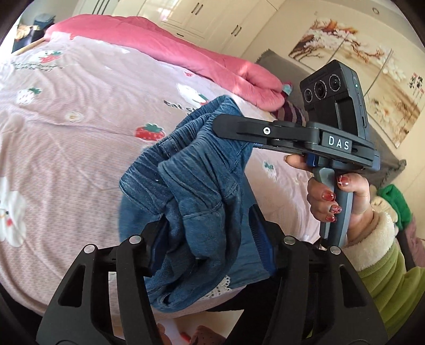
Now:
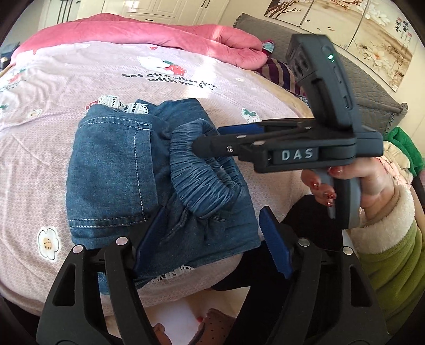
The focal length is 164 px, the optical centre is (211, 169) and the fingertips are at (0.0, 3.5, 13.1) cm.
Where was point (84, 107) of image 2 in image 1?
[133, 131]
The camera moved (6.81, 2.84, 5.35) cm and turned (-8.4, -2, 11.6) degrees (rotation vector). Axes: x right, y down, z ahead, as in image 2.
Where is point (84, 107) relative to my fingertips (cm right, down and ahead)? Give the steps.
Same point in image 1: (133, 131)
Lens distortion: too large to triangulate
Depth by eye ~ 19.5 cm
Right of the camera ~ -21.0 cm
Down from the camera ~ -10.3 cm
Offset = (right, down, depth) - fingertips = (-21.0, -10.3, 19.5) - (0.0, 3.5, 13.1) = (-21.0, -13.8, 6.4) cm
Would closing now pinch that exact spot? no
